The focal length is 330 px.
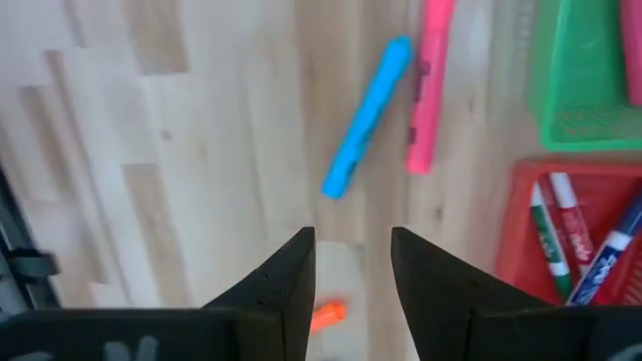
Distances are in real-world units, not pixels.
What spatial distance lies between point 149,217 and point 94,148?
79mm

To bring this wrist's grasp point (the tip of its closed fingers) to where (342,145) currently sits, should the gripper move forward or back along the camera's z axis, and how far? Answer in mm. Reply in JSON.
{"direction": "forward", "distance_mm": 128}

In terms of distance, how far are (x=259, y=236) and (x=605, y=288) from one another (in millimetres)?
278

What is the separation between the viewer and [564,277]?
0.779 ft

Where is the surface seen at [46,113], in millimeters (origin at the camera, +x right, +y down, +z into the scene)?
(-252, -63, 294)

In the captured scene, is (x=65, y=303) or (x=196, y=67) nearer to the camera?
(x=196, y=67)

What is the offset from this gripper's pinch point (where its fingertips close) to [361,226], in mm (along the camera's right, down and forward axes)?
(22, 18, 161)

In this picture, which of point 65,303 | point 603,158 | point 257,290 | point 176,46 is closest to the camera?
point 257,290

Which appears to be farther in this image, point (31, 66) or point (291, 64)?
point (31, 66)

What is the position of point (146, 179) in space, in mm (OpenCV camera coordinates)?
(-161, -2, 297)

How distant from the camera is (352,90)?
0.768 feet

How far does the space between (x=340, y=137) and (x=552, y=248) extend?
0.569 feet

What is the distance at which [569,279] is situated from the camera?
238 millimetres

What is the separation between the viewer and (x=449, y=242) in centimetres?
26.0

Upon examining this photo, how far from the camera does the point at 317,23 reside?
223mm

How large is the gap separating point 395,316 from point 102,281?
316mm

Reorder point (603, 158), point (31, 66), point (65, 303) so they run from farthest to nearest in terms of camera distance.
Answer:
point (65, 303) → point (31, 66) → point (603, 158)

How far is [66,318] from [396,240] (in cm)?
8.1

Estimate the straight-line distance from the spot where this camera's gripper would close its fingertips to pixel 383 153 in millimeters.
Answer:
147

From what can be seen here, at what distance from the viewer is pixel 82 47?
0.26m

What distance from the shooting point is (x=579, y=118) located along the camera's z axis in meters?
0.20

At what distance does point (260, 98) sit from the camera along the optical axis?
0.25 m

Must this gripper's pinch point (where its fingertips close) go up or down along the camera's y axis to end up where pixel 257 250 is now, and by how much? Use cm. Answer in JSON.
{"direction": "down", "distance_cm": 4.4}

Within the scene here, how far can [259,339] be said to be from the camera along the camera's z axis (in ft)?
0.15

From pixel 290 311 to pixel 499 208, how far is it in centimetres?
22.6

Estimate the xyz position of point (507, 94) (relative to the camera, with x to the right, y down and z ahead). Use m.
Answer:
(0.123, -0.058, 0.216)
